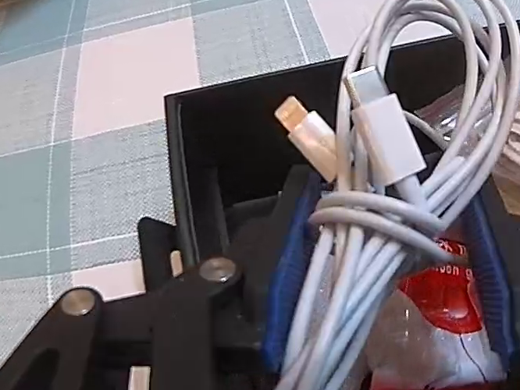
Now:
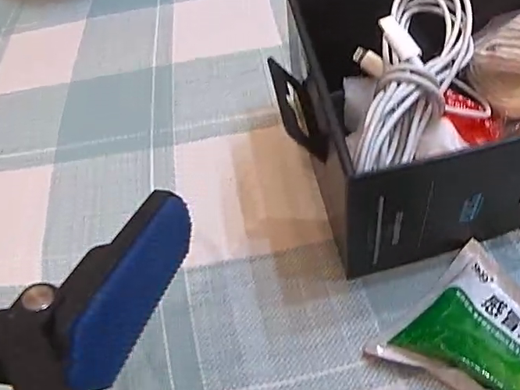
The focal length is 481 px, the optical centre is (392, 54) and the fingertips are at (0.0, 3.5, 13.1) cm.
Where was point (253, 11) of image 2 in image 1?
[174, 52]
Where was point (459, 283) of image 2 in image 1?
out of view
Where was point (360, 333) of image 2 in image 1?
out of view
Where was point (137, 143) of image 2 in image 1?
[32, 266]
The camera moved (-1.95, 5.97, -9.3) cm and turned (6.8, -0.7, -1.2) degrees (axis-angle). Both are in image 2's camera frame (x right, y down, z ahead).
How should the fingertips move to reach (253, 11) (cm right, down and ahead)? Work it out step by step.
Same point in image 1: (174, 52)
Lens distortion: significant, but it mostly cancels in the depth
Without the rotation = (174, 52) rotated by (-6.8, 0.7, 1.2) degrees = (179, 105)
Shift in y = 105 - 11 = 94 px
Pixels from centre = 105 - 54 = 51 px
Depth = (focal length · move down - pixels from centre · move ahead) / shift = (481 · 5.97 - 51 · (-9.3)) / 94 = (2871.57 - (-474.3)) / 94 = 3345.87 / 94 = 35.6 cm
Right of the camera ≈ -10.6 cm
Down from the camera ≈ -3.3 cm
From the fingertips = (right, down, depth) - fingertips = (-10.6, -3.3, 35.6) - (0.0, 3.5, 13.1) = (-10.6, -6.8, 22.5) cm
Between the fingers? no
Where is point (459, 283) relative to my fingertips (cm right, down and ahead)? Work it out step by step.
Same point in image 1: out of view, so can't triangulate
Estimated depth ≈ 18.4 cm
Right of the camera ≈ 2.8 cm
Down from the camera ≈ 9.6 cm
From the fingertips = (right, down, depth) - fingertips = (2.8, 9.6, 18.4) - (0.0, 3.5, 13.1) = (2.8, 6.1, 5.3) cm
Between the fingers? no
